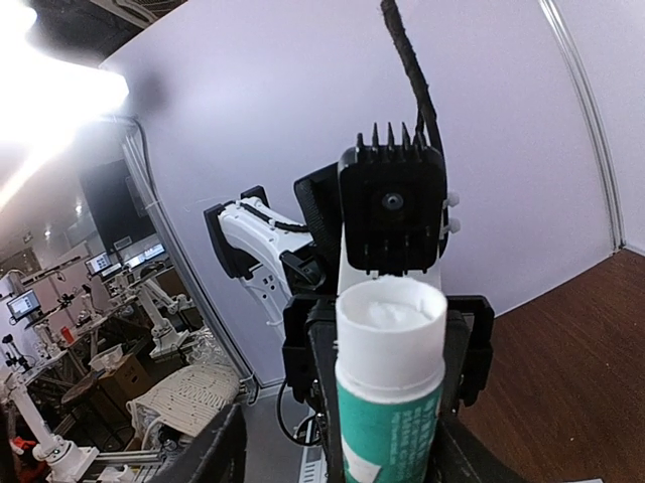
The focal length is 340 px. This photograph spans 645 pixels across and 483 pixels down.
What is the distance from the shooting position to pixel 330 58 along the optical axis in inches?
24.19

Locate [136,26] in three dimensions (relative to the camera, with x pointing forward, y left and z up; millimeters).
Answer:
(2103, 1549, 1732)

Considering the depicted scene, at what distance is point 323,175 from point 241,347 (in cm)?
68.1

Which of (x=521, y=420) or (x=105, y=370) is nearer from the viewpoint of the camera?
(x=521, y=420)

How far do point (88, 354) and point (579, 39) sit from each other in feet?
13.836

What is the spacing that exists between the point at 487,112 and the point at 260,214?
52.7cm

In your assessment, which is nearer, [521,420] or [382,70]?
[521,420]

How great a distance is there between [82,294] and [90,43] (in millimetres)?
2713

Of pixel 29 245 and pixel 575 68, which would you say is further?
pixel 29 245

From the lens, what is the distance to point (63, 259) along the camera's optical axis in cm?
324.8

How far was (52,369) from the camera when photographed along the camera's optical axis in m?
2.444

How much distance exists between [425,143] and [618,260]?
0.810 metres

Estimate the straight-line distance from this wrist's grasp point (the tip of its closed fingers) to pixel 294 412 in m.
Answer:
0.664

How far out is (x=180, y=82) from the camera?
633 mm

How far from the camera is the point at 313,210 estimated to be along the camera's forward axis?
223mm

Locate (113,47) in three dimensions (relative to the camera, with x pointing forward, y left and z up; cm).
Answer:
(222.9, 184.8, 165.9)

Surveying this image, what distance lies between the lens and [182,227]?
71.4 centimetres

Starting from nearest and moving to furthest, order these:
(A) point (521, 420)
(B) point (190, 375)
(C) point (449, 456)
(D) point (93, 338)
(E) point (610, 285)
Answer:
(C) point (449, 456)
(A) point (521, 420)
(E) point (610, 285)
(B) point (190, 375)
(D) point (93, 338)

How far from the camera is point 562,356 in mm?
466

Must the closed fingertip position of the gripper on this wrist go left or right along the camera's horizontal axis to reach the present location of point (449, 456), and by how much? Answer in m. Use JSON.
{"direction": "right", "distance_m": 0.026}

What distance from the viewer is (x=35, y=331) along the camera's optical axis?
7.133 ft

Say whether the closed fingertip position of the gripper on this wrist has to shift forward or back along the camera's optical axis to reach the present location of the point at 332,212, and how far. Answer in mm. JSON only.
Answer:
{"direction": "forward", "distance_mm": 122}

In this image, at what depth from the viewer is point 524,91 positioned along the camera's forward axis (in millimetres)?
610

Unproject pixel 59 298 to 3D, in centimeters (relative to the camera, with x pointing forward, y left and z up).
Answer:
(290.9, 292.2, -64.7)

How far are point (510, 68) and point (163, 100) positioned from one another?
0.755 metres

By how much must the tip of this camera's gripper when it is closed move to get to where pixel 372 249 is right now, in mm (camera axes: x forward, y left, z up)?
(32, -15, 51)

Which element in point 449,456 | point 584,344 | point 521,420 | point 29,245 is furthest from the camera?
point 29,245
